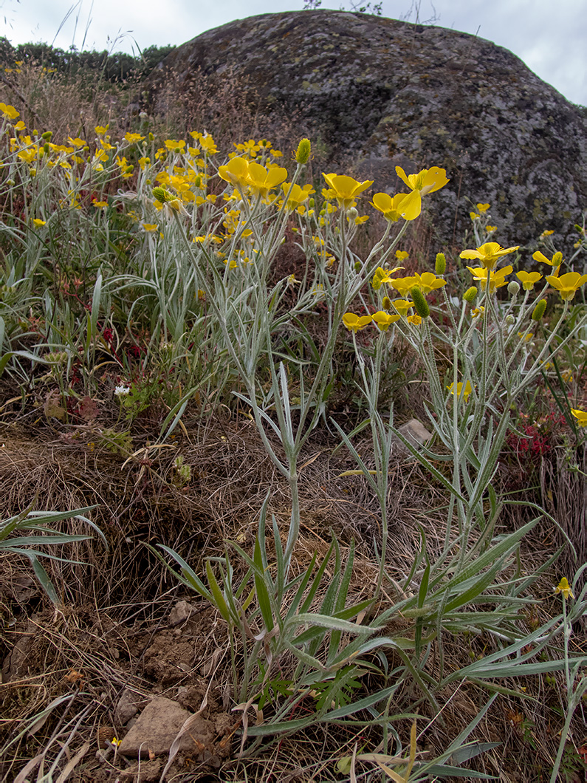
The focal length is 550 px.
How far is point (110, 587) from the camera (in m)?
0.403
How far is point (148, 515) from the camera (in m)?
0.443
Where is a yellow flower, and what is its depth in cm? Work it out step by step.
Position in the image: (487, 253)
Endpoints: (461, 258), (518, 248)
Span in pixels = sqrt((518 - 461)^2 + (258 - 248)^2) = 58 px
Physical span: about 3.5 cm
Depth = focal length * physical span / span in pixels = 550 * 3.5 / 58 = 33.2 cm
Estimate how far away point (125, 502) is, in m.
0.443
